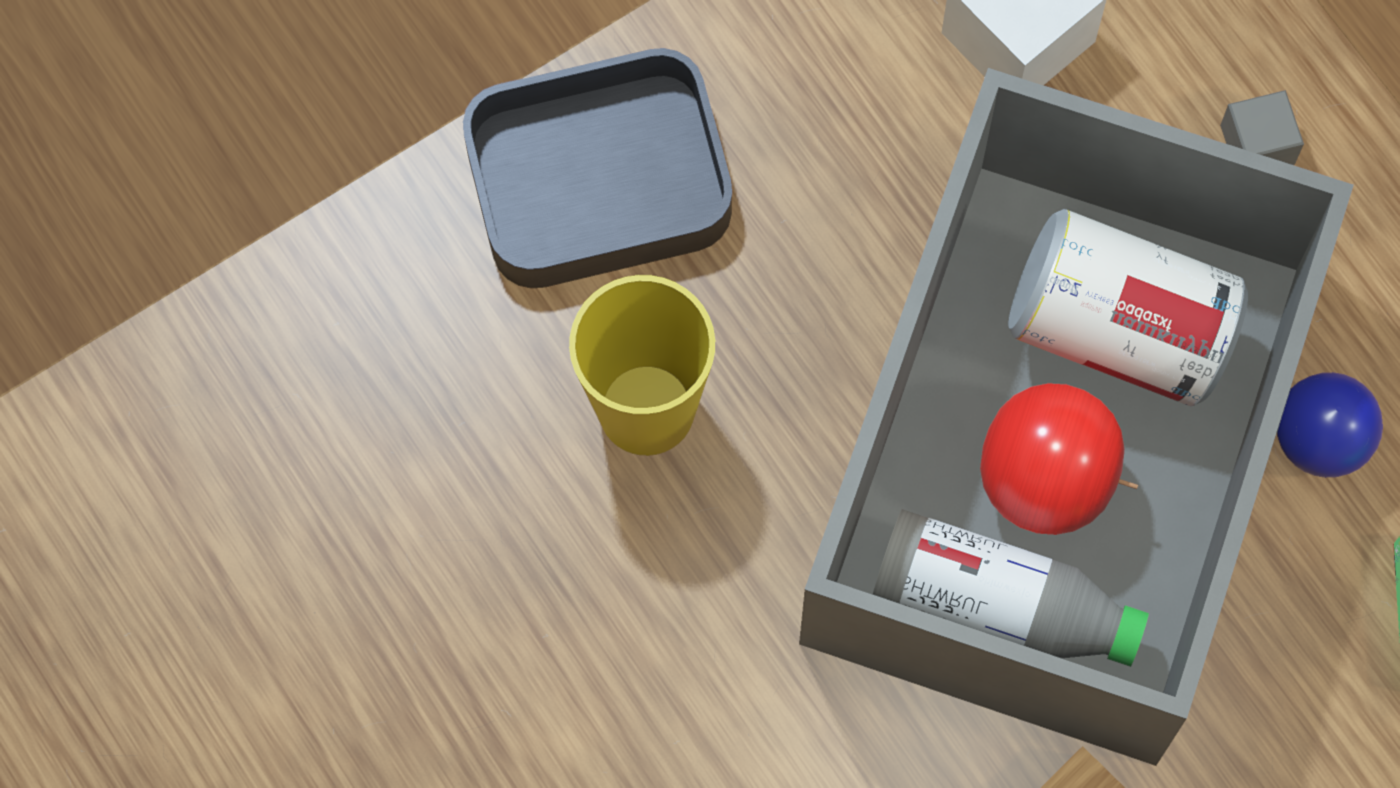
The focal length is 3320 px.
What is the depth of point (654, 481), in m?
1.81
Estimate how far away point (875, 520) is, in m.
1.79
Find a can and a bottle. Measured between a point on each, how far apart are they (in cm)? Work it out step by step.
Can: at (1128, 308), depth ≈ 173.8 cm
Bottle: at (1004, 592), depth ≈ 173.0 cm
Gap across the image ≈ 16.2 cm
Depth gap = 173.8 − 173.0 = 0.8 cm
Straight-line distance = √(gap across the image² + depth gap²) = √(16.2² + 0.8²) = 16.2 cm
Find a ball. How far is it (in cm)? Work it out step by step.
Pixel: (1330, 425)
Opposite edges: (1316, 475), (1347, 375)
Size in the image = √((1347 − 1316)² + (475 − 375)²) = 105 px
Physical size ≈ 5.6 cm
Depth = focal length × physical size / size in the image = 3320 × 5.6 / 105 = 177.1 cm
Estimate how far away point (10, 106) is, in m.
2.61
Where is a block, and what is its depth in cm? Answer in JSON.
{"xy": [1264, 127], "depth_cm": 183.1}
